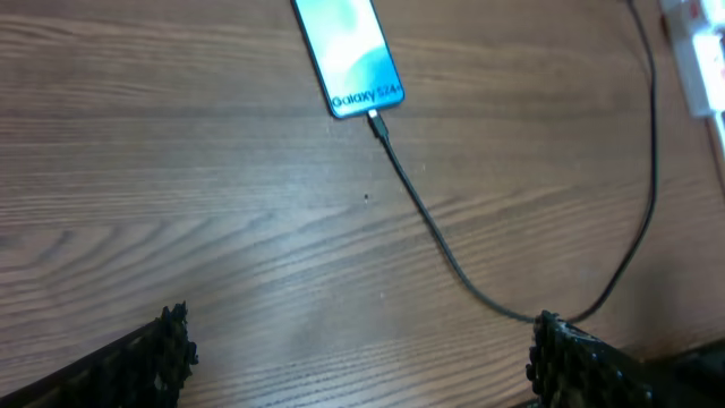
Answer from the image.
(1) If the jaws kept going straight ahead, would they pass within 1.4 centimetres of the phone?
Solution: no
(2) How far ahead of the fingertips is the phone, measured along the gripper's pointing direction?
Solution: 28 centimetres
